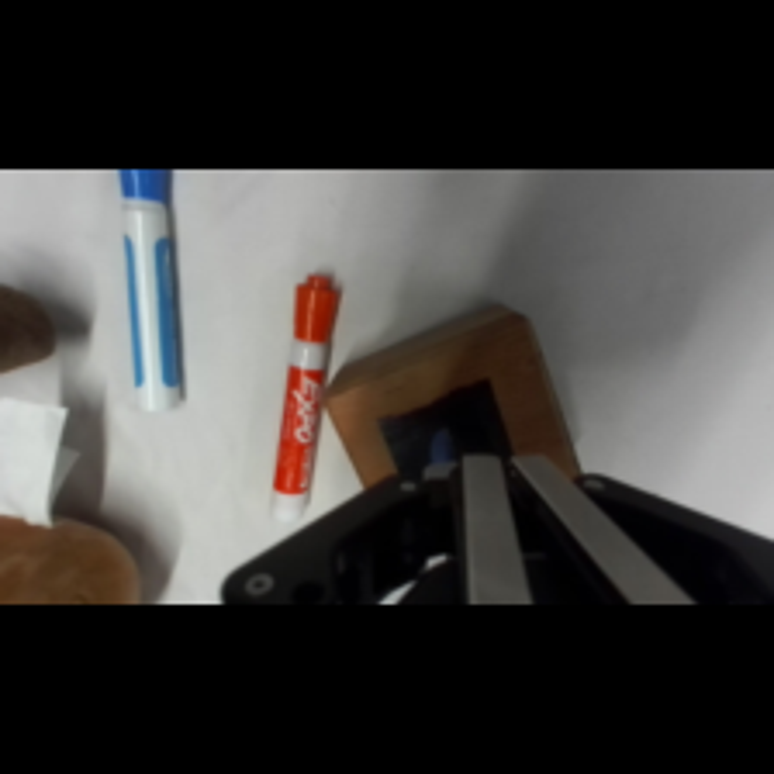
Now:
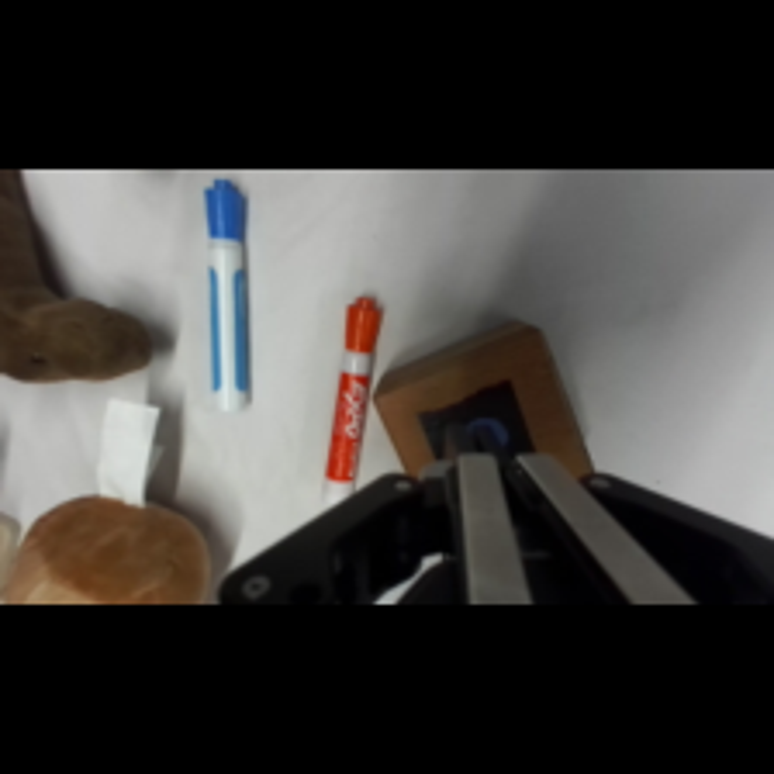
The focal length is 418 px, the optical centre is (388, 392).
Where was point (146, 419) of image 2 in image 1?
[50, 422]
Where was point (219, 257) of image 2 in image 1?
[135, 222]
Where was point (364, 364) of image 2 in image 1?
[317, 356]
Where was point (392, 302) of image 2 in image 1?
[351, 282]
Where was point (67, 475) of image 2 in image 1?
out of view
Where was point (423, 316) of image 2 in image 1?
[388, 299]
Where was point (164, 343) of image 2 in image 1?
[76, 329]
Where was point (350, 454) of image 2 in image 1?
[302, 462]
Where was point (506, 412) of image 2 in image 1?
[484, 418]
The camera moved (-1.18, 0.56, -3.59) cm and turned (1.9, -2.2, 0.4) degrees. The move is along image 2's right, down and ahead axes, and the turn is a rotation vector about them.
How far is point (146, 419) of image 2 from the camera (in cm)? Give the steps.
Match in image 1: (50, 422)
Lens distortion: small
With the camera's turn undone = (50, 422) rotated by (-1.9, 2.2, -0.4) degrees = (75, 437)
Shift in x = 75 - 146 = -71 px
Pixels from centre = 75 - 388 = -313 px
Depth = (focal length * move right - pixels from centre * move ahead) / shift = (418 * (-1.18) - (-313) * (-3.59)) / (-71) = (-493.24 - 1123.67) / (-71) = -1616.91 / (-71) = 22.8 cm
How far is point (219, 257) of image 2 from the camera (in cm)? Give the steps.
Match in image 1: (135, 222)
Lens distortion: small
With the camera's turn undone = (135, 222) rotated by (-1.9, 2.2, -0.4) degrees = (158, 243)
Shift in x = 158 - 219 = -61 px
Pixels from centre = 158 - 388 = -230 px
Depth = (focal length * move right - pixels from centre * move ahead) / shift = (418 * (-1.18) - (-230) * (-3.59)) / (-61) = (-493.24 - 825.7) / (-61) = -1318.94 / (-61) = 21.6 cm
